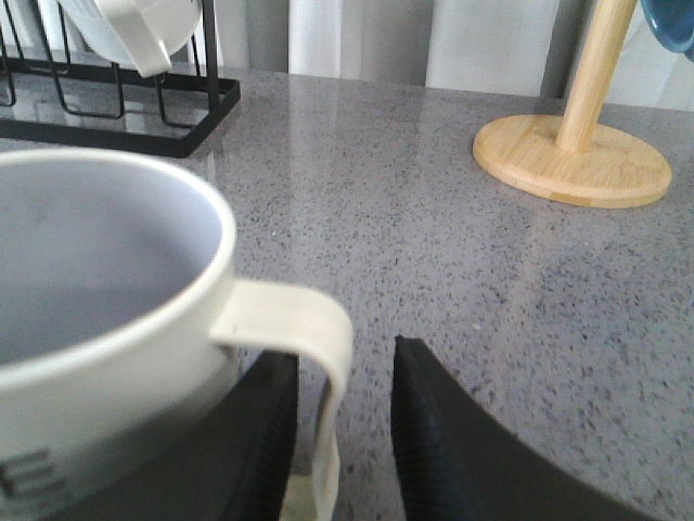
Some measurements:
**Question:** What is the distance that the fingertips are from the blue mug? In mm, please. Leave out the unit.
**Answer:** 332

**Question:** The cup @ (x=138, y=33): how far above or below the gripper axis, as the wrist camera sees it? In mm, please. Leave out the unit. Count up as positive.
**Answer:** +79

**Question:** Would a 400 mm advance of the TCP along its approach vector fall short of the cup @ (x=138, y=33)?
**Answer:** No

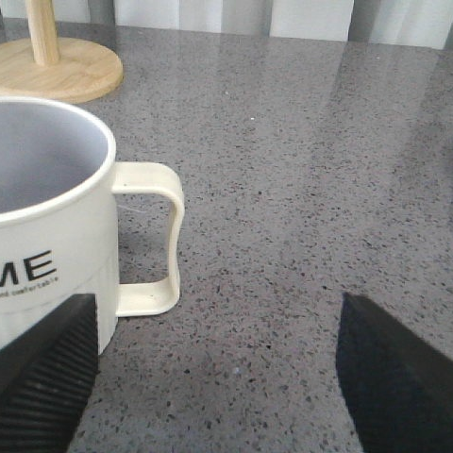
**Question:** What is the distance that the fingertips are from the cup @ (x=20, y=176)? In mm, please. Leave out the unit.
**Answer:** 139

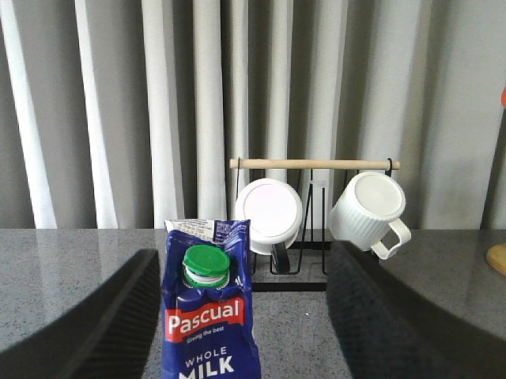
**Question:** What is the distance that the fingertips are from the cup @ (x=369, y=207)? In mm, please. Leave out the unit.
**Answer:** 405

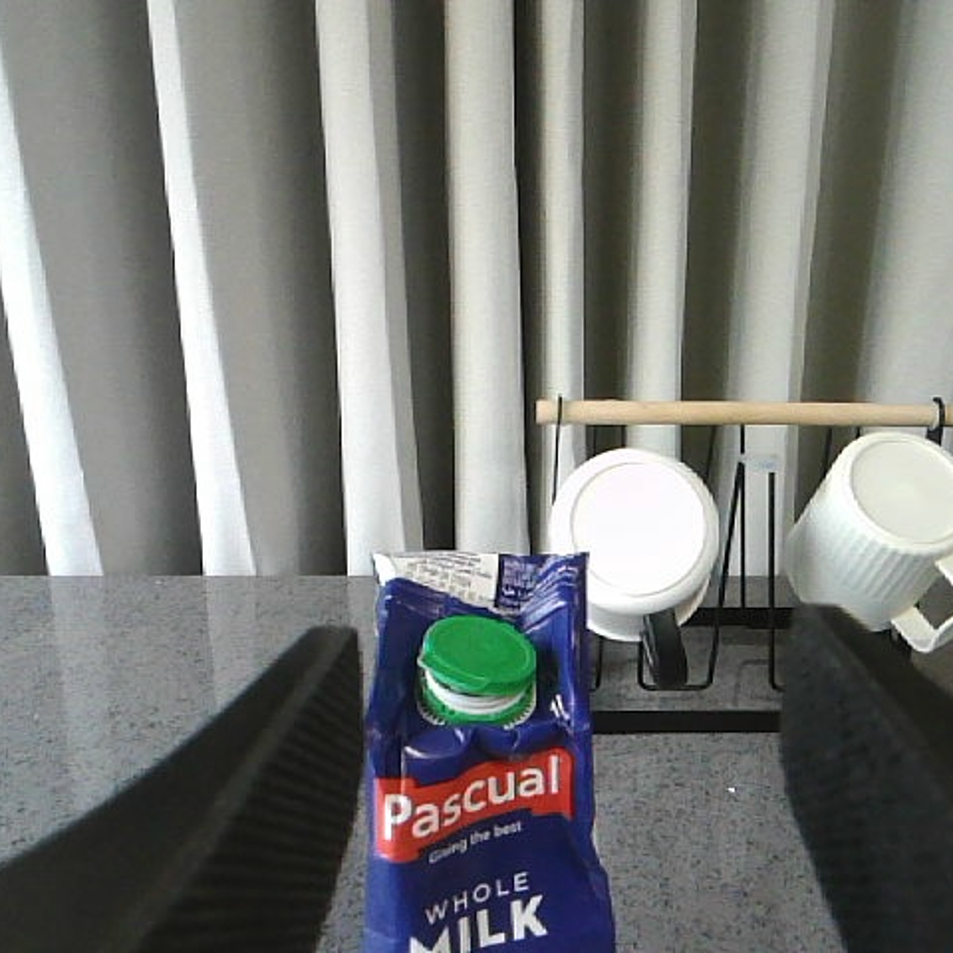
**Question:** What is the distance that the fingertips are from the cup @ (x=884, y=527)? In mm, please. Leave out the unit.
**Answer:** 402

